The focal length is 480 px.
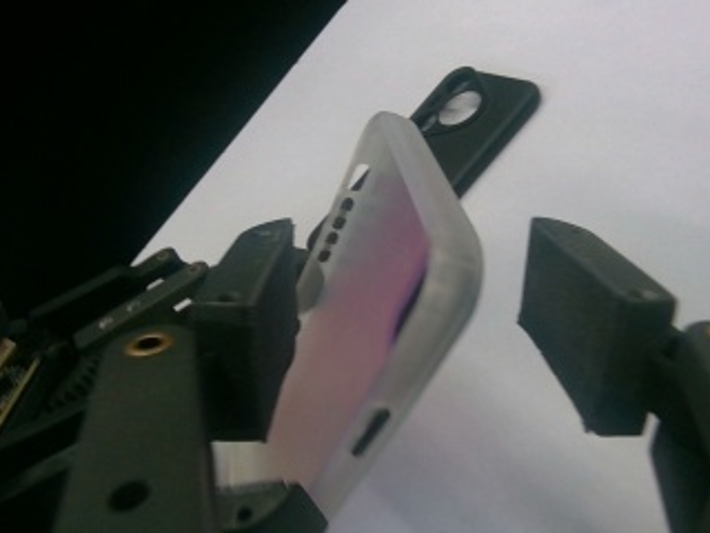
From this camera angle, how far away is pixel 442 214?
0.09 m

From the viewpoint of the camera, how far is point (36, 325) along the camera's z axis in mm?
165

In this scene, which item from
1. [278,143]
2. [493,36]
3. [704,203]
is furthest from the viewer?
[278,143]

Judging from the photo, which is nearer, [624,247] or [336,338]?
[336,338]

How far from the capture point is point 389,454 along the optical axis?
22.1cm

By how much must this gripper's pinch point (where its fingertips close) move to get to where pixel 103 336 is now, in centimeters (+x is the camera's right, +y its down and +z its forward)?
(-9.6, 1.6, 4.8)

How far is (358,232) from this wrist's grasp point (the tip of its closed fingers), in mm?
31

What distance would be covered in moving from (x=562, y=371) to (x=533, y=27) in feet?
1.01

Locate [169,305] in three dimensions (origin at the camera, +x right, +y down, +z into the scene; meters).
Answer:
(-0.064, 0.013, 0.170)

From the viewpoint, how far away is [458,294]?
81 mm

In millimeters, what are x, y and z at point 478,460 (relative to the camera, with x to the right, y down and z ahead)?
(51, 80, 196)

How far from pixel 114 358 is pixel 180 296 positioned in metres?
0.10

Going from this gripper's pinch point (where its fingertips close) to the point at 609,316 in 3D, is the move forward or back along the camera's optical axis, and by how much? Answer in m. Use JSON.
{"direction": "back", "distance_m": 0.039}

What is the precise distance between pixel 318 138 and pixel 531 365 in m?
0.28

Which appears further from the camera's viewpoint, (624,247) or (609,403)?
(624,247)

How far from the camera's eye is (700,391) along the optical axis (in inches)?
2.42

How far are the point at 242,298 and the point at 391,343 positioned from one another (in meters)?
0.03

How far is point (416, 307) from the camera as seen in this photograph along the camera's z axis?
0.09 metres

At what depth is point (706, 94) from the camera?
22.2cm

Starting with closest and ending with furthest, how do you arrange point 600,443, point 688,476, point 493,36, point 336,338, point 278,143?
point 688,476 < point 336,338 < point 600,443 < point 493,36 < point 278,143

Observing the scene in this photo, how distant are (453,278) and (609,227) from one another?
0.17m

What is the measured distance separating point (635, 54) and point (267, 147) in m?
0.31

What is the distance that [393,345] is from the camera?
92 mm

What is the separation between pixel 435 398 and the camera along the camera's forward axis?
8.73 inches

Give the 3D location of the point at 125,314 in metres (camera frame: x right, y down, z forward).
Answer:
(-0.077, 0.016, 0.166)

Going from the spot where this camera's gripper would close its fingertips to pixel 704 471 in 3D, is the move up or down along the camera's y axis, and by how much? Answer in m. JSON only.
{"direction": "down", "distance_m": 0.020}

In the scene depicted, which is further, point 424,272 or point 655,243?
point 655,243
